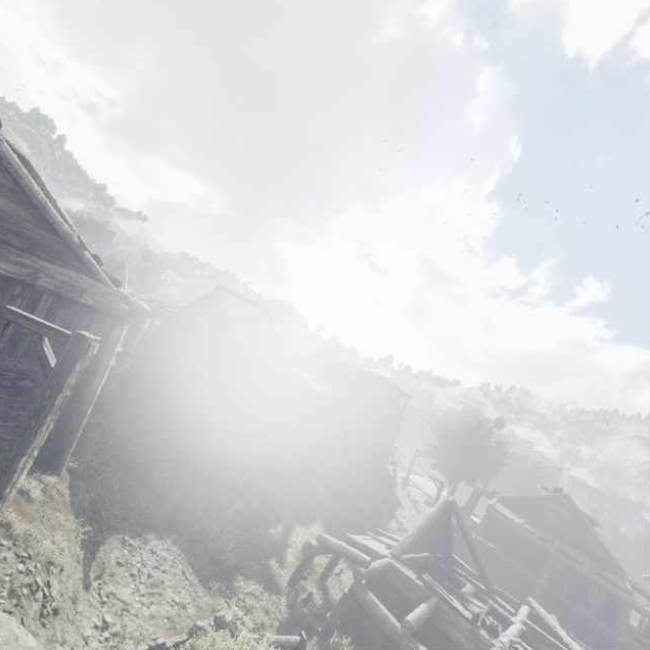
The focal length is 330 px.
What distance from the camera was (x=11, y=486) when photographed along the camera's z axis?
16.2 feet

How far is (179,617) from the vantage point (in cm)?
983

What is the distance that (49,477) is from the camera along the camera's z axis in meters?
9.91

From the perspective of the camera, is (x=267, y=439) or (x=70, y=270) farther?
(x=267, y=439)

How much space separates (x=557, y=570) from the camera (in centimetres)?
2443

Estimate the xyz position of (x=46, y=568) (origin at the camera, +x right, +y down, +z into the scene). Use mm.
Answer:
(-6555, 5754, 7677)

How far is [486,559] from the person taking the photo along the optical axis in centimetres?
2646

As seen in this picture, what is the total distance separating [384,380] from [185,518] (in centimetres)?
2430

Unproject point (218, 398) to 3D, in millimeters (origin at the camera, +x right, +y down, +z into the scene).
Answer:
(-6689, 4623, 20450)

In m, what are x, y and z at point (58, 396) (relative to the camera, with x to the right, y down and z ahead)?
(-4.13, 1.11, 5.05)

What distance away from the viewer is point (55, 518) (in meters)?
9.27

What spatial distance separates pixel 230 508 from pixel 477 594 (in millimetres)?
12469

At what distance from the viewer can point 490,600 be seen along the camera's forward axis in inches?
603

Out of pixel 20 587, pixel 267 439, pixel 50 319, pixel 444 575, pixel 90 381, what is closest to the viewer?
pixel 20 587

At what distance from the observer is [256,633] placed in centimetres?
1076

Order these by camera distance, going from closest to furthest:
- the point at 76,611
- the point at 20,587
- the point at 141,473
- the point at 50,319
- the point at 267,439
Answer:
the point at 20,587, the point at 76,611, the point at 50,319, the point at 141,473, the point at 267,439

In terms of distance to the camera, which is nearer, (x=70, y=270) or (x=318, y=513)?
(x=70, y=270)

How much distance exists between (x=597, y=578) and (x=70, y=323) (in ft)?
109

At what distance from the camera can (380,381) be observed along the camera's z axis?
34.8 m

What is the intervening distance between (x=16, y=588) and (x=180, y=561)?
20.4 feet

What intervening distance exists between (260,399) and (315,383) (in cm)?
417

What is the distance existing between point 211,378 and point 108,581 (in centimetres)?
1126
